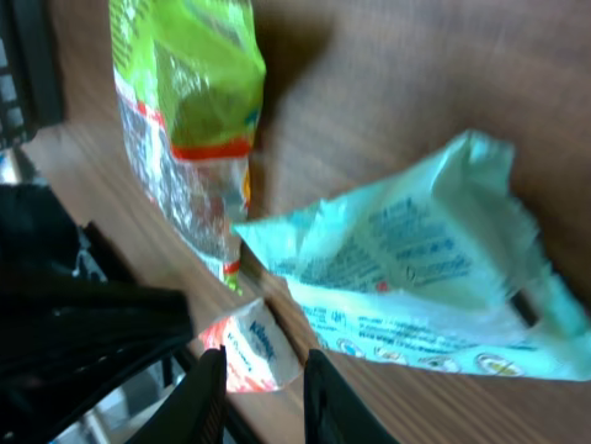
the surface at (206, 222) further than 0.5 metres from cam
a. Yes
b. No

b.

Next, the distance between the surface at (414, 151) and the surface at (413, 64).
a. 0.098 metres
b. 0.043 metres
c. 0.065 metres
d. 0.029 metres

d.

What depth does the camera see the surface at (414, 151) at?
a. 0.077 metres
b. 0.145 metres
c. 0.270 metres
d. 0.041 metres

b.

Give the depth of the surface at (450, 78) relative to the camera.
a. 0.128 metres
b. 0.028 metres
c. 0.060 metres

a.

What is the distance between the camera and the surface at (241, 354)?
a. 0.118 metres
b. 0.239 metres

b.

